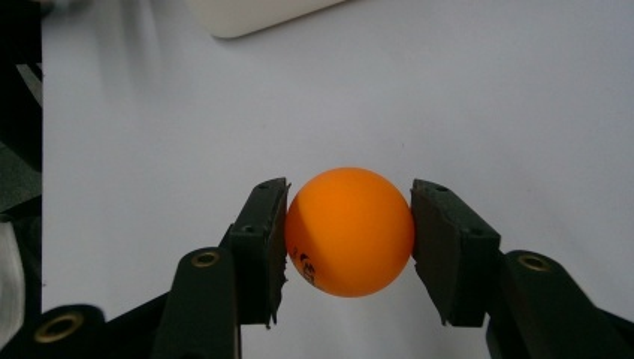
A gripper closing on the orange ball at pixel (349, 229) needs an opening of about 0.034 metres.
